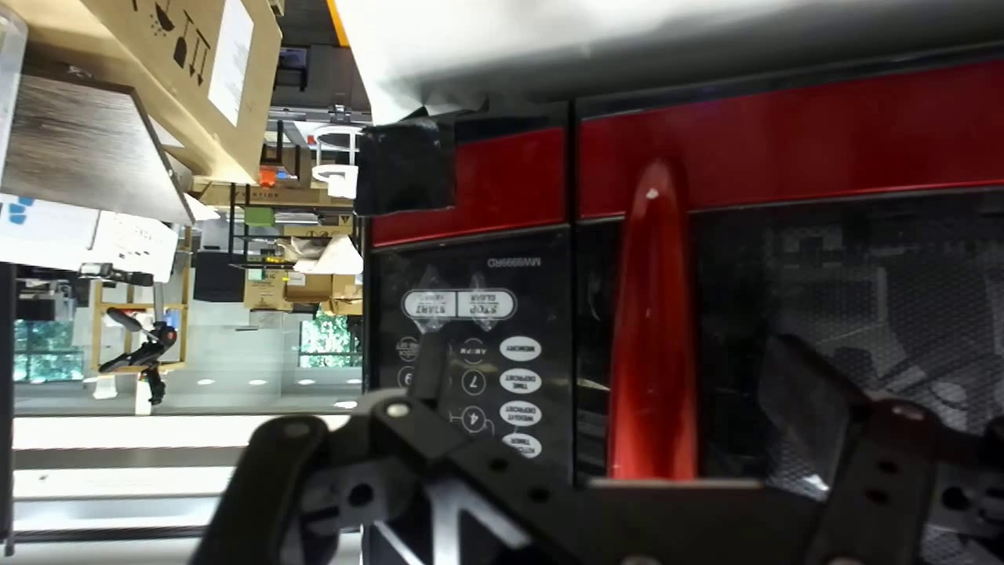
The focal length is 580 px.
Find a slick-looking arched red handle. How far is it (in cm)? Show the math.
Position in the image: (654, 329)
Opposite edges: (615, 317), (692, 317)
Size in pixels = 692 − 615 = 77 px
Real size ≈ 2.3 cm
Depth = focal length × real size ÷ size in pixels = 580 × 2.3 ÷ 77 = 17.3 cm
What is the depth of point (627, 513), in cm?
8.3
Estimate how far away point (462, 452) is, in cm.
9.5
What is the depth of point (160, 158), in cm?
80.6
